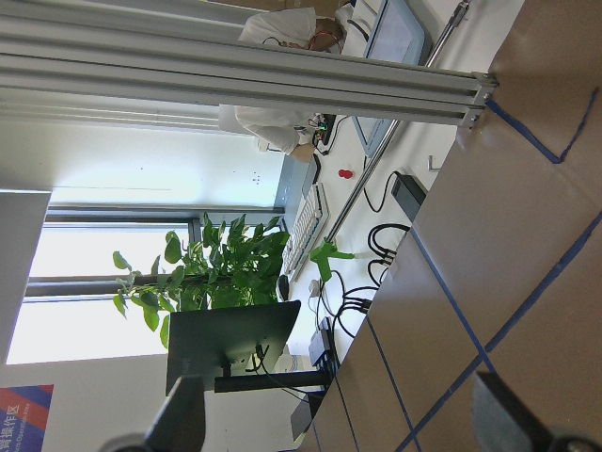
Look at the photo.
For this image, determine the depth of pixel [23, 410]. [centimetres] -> about 225.8 centimetres
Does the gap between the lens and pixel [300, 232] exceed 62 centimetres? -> yes
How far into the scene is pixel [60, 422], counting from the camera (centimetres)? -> about 226.2 centimetres
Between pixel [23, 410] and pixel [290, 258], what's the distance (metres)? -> about 1.776 metres
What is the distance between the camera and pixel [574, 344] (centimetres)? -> about 43.9 centimetres
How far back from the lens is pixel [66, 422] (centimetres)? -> about 226.9 centimetres
